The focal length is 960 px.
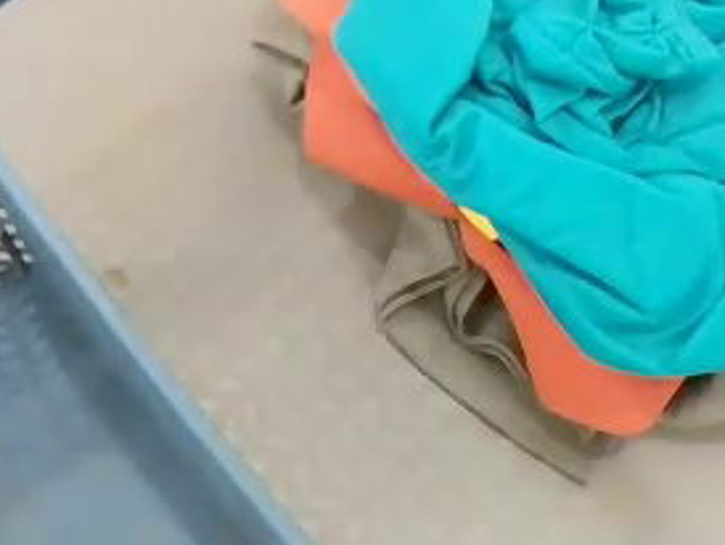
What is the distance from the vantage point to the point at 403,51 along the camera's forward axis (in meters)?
0.34

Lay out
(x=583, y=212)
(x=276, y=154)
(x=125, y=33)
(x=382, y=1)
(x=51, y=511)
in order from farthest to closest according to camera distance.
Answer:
1. (x=125, y=33)
2. (x=276, y=154)
3. (x=51, y=511)
4. (x=382, y=1)
5. (x=583, y=212)

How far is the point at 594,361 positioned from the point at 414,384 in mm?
85

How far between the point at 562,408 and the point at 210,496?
0.15m

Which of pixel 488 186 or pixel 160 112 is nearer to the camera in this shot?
pixel 488 186

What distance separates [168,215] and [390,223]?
10.5cm

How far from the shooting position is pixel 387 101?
0.34 metres

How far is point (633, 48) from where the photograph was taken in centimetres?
32.8

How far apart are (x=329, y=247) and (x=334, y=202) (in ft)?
0.08

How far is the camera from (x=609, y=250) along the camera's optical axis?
326mm

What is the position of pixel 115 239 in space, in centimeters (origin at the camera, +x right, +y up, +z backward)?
(-11.6, 1.7, -44.5)

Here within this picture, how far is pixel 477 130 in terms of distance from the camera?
332 millimetres

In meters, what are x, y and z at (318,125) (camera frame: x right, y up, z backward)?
(-0.019, 0.064, -0.417)

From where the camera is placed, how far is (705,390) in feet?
1.22

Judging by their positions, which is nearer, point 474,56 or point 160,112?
point 474,56

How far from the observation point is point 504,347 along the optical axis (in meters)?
0.40

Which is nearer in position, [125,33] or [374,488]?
[374,488]

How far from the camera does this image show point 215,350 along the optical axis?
421 mm

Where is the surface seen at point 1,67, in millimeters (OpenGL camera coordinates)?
(-194, 114, -490)

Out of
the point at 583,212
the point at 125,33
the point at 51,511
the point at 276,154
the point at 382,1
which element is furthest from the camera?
the point at 125,33

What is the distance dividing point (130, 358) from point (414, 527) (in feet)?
0.50

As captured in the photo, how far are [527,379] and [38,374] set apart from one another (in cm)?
21.6

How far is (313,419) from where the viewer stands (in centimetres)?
40.7
